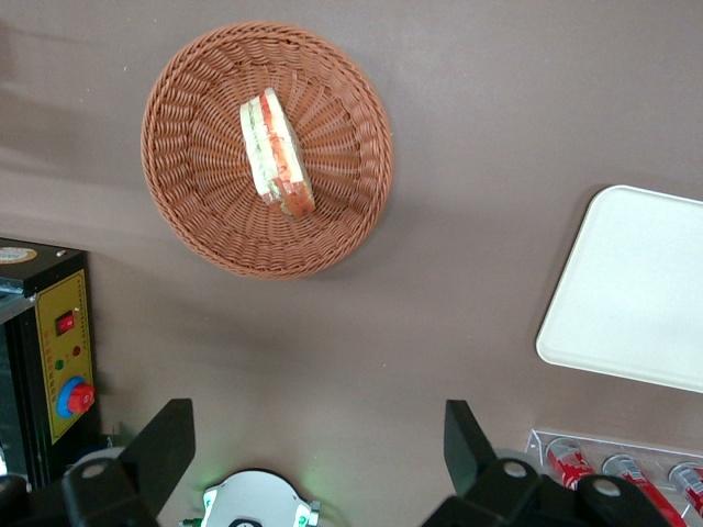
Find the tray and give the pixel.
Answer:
[633,296]

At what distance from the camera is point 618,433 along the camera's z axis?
0.671 meters

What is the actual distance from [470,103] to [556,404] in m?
0.468

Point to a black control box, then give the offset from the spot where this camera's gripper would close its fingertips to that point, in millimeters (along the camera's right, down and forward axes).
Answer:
[49, 352], offset (-380, 55, 381)

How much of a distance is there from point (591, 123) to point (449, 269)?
0.249 metres

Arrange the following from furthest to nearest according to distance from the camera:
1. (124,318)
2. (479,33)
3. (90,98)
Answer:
(124,318) → (90,98) → (479,33)

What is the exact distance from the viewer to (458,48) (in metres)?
0.496

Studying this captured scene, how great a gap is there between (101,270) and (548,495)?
0.660m

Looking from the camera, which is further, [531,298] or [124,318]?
[124,318]

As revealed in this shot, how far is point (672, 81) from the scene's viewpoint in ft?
1.631

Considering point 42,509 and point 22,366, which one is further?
point 22,366

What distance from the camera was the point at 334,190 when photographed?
546 mm

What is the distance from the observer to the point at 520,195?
551 mm

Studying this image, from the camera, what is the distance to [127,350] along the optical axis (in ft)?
2.159

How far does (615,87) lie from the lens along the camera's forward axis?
50.2cm

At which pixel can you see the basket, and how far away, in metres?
(181, 208), 0.533 metres

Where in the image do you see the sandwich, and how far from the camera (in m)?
[277, 155], 0.442 m

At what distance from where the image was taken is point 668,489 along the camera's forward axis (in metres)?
0.681

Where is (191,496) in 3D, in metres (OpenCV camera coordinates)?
(-0.291, 0.406, 0.755)

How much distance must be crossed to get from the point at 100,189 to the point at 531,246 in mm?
586

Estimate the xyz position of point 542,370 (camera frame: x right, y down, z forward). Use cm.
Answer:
(28.2, 15.2, 63.8)
